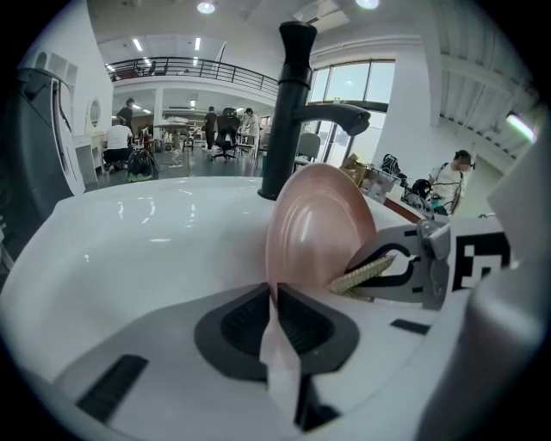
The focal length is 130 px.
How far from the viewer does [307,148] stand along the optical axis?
143.2 cm

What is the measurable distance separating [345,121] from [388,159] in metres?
3.363

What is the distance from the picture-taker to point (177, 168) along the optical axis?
1764 mm

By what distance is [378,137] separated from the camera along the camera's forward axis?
8.799 ft

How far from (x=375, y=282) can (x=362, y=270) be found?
1.55 inches

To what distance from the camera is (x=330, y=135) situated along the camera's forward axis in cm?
389.4

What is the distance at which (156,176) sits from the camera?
1157 millimetres

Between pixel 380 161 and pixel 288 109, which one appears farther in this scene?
pixel 380 161

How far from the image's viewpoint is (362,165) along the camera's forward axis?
2774mm

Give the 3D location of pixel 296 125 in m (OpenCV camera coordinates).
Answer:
(0.027, -0.112, 0.132)

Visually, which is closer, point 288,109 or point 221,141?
point 288,109

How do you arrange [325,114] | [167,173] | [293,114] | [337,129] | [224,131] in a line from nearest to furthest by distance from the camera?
[325,114], [293,114], [167,173], [224,131], [337,129]

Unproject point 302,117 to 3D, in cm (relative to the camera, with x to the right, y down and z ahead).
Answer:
(3.2, -11.5, 12.1)

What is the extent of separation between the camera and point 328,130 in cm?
391.0

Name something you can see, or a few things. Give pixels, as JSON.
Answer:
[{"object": "pink plate", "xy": [320, 228]}]

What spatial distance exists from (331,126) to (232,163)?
12.261ft

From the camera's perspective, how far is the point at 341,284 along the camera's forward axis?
0.141m

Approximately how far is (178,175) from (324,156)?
4.540 m
